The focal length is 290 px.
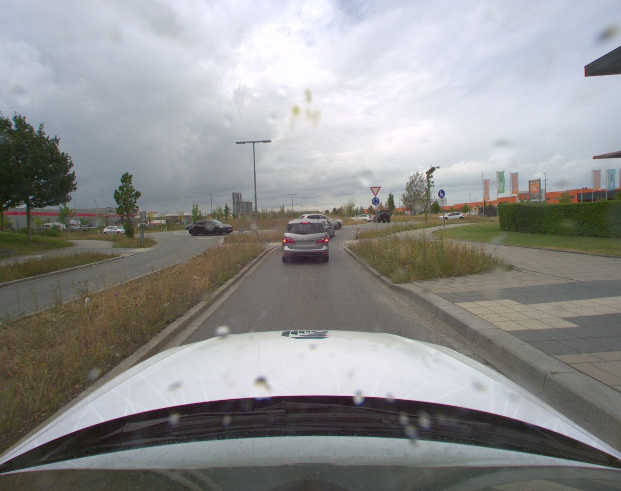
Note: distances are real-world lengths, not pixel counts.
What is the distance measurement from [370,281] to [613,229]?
10727 millimetres

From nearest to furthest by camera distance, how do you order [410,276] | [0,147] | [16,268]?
1. [410,276]
2. [16,268]
3. [0,147]

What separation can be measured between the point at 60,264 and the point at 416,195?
65.5m

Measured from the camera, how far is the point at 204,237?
26.0 metres

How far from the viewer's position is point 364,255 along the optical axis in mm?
11015

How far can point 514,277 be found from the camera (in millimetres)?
6094

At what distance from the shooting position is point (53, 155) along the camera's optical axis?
711 inches

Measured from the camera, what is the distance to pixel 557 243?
34.7 feet

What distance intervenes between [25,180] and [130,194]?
9.47m

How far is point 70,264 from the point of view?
11.3m

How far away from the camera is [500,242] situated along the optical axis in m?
12.0

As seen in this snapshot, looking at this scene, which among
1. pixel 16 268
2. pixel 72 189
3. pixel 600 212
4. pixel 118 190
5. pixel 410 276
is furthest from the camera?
pixel 118 190

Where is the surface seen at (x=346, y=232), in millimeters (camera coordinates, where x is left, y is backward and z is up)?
(-3035, -24705, 1153)

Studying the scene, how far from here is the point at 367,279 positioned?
7578 mm

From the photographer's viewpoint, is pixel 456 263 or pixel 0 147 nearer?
pixel 456 263

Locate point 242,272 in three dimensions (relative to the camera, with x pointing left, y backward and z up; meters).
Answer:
(2.00, -8.38, -0.75)

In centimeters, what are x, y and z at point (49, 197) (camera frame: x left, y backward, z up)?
(1709, -1793, 309)

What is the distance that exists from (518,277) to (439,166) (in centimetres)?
2573

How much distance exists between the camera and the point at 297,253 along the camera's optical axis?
9.98 meters

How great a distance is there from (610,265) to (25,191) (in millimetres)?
26059

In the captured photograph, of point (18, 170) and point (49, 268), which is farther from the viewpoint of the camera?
point (18, 170)

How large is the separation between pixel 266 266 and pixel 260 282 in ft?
7.73

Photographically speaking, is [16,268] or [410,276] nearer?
[410,276]
